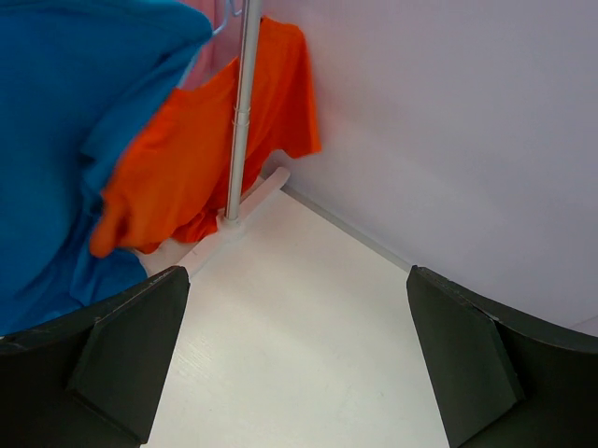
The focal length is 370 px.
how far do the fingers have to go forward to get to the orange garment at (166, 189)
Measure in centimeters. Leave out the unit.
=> 24
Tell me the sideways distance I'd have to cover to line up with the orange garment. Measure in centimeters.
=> left: 16
